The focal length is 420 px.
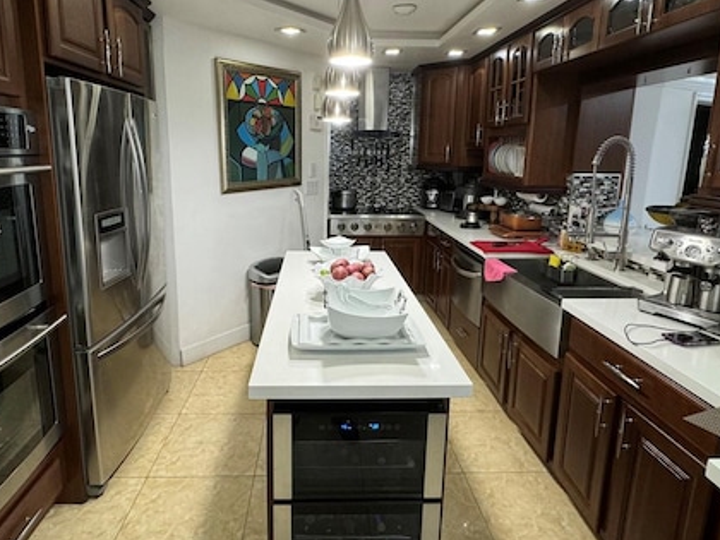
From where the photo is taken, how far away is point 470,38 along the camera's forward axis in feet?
10.3

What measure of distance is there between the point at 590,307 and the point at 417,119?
10.1 ft

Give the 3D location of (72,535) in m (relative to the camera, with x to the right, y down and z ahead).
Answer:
(-1.16, 1.06, 1.74)

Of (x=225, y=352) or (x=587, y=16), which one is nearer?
(x=587, y=16)

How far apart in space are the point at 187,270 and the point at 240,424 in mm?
1116

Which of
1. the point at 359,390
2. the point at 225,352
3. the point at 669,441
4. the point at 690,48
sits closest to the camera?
the point at 359,390

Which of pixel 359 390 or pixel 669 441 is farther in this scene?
pixel 669 441

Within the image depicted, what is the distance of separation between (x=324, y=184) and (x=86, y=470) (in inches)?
114

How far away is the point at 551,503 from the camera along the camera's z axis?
2.07 metres

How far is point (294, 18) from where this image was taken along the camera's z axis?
2.60 m

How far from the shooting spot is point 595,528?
1.84 meters

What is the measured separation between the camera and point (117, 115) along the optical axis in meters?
1.77

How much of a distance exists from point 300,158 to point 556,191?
2044 mm

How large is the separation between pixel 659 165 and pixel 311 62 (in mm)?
2698

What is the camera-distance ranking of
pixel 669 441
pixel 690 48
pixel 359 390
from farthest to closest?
pixel 690 48
pixel 669 441
pixel 359 390

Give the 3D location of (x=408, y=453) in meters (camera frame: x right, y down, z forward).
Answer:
(0.13, 0.50, 1.24)

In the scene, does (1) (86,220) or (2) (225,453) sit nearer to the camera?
(1) (86,220)

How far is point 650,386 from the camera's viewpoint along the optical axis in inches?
57.4

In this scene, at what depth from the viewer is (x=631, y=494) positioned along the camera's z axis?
63.1 inches

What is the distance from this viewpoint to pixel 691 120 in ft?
7.21

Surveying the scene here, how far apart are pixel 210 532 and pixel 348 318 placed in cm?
119

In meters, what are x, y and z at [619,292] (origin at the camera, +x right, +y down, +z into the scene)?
(1.16, 0.08, 2.02)

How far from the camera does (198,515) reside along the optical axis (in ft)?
6.14
